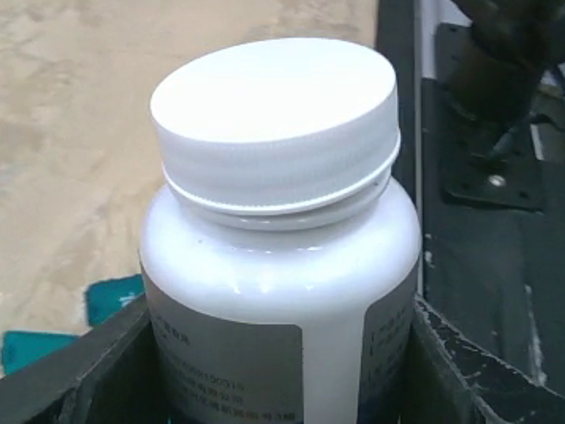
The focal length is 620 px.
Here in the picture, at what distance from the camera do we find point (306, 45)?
10.6 cm

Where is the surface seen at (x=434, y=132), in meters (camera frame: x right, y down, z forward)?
(0.110, -0.058, 0.441)

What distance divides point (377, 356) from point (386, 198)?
2.7 cm

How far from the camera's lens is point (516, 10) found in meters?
0.349

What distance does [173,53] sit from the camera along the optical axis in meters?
0.483

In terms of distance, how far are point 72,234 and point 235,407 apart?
0.947 ft

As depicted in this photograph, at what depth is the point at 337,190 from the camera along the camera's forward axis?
3.44 inches

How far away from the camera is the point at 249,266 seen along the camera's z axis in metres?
0.092

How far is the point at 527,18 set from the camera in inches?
13.76

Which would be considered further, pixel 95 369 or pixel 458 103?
pixel 458 103

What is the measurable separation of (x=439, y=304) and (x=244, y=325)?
282 millimetres

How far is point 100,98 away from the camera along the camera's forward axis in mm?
442

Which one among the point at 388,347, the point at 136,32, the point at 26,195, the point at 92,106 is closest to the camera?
the point at 388,347

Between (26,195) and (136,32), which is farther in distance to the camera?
(136,32)

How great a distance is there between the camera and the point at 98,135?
0.421 metres

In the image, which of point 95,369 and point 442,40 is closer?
point 95,369

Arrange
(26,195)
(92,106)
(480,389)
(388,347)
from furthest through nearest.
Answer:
1. (92,106)
2. (26,195)
3. (388,347)
4. (480,389)

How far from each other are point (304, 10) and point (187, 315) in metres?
0.482

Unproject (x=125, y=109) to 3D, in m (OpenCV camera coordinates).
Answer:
(-0.109, -0.072, 0.438)

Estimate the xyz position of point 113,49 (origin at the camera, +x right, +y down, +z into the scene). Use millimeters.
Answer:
(-129, -124, 478)

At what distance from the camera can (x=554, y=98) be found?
480 mm
